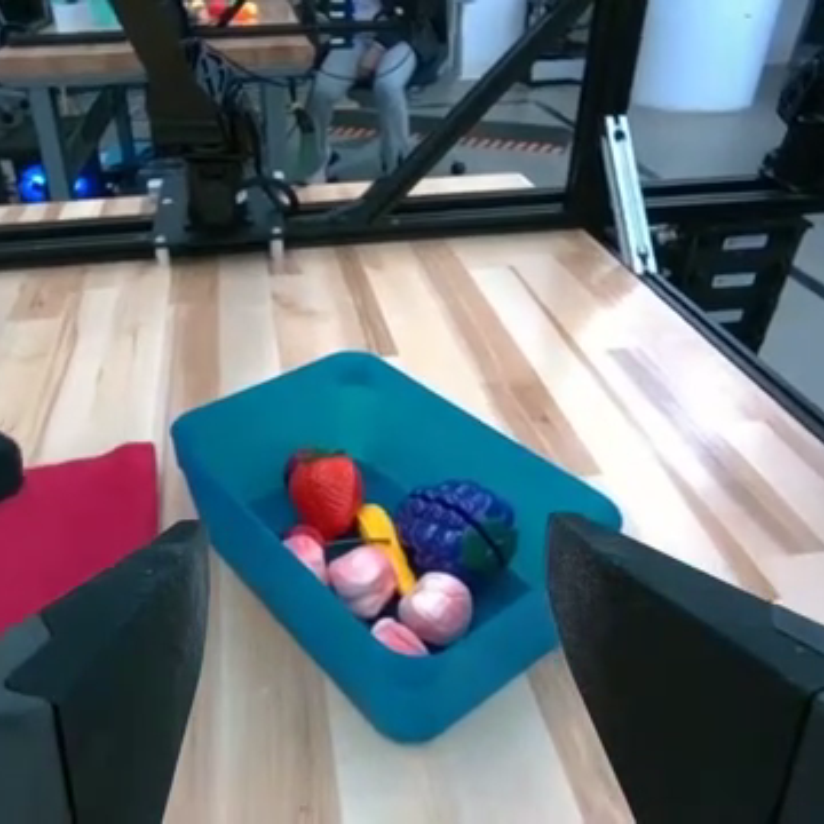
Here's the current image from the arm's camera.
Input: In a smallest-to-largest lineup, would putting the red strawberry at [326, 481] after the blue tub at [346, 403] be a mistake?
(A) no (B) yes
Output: B
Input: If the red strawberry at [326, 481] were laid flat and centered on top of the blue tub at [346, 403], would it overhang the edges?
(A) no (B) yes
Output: A
